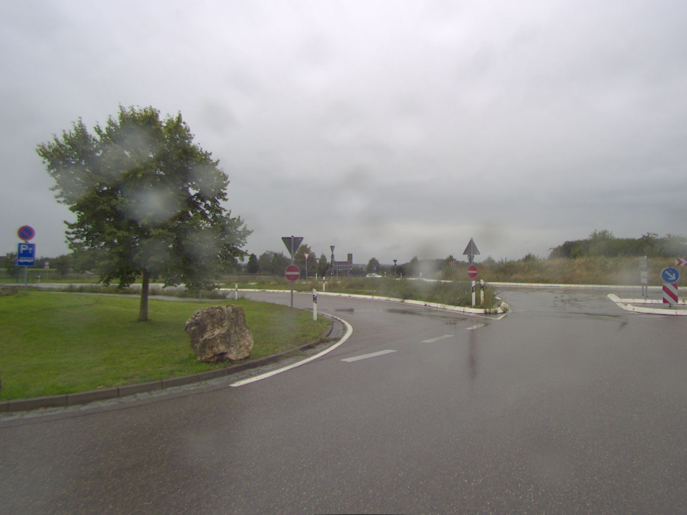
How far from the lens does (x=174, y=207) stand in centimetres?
1113

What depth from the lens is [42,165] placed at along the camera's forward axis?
11.1m

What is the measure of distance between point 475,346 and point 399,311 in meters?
4.97

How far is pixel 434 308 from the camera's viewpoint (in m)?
20.8

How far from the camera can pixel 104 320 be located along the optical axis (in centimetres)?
1174

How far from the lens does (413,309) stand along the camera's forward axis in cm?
2314

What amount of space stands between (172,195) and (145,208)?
866mm

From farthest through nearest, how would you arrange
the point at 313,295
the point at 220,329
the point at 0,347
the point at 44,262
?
the point at 44,262, the point at 313,295, the point at 0,347, the point at 220,329

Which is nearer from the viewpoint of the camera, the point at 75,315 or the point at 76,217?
the point at 76,217

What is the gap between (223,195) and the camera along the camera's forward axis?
12.6 m

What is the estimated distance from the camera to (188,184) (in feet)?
41.5

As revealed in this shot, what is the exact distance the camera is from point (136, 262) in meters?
10.6

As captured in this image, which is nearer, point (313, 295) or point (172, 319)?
point (172, 319)

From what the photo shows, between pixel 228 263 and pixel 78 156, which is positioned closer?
pixel 78 156

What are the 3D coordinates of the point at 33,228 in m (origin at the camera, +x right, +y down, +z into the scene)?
(-12.64, -1.13, 17.90)

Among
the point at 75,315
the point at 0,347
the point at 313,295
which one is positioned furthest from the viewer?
the point at 313,295

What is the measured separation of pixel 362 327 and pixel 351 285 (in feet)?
59.3

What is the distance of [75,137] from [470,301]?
1497cm

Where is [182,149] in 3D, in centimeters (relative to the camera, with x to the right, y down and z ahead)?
(-425, -272, 1142)

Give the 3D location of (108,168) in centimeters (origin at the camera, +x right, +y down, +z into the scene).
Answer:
(-640, -234, 1189)

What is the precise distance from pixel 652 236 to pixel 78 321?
5430cm

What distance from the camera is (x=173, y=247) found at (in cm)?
1133

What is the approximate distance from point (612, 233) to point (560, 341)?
56.7 meters
